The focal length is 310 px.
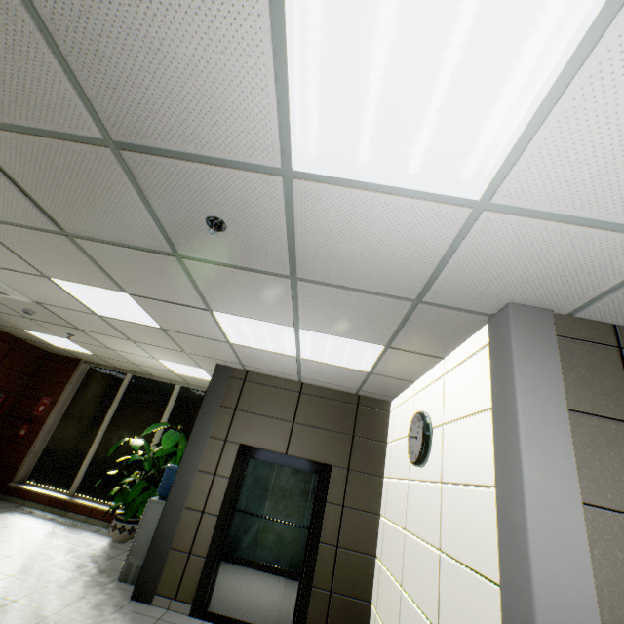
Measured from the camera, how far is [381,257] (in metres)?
2.08

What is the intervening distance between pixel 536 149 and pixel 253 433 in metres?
5.00

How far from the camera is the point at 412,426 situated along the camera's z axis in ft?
12.0

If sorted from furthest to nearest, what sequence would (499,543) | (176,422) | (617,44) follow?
(176,422) → (499,543) → (617,44)

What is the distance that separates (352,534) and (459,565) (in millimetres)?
2707

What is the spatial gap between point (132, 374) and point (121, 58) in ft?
28.1

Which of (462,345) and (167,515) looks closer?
(462,345)

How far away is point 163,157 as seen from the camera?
5.66 ft

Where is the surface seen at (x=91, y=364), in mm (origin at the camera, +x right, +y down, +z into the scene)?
(-5878, 1388, 8305)

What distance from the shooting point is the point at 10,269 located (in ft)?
12.3

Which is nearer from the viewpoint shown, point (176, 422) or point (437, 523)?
point (437, 523)

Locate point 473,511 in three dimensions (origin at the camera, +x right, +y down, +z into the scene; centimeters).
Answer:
(113, 139, 218)

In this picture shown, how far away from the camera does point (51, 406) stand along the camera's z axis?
7801mm

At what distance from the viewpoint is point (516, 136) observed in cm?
125

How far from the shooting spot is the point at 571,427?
1858mm

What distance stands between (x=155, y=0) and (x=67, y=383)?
950cm

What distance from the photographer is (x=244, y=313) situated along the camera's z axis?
133 inches

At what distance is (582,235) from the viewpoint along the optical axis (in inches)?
62.8

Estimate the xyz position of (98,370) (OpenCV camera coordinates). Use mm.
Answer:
(-5740, 1589, 8406)

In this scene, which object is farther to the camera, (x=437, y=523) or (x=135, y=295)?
(x=135, y=295)

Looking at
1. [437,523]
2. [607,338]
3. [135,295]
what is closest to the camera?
[607,338]

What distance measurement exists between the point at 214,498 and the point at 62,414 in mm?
5811

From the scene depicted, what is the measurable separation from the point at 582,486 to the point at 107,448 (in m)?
9.00
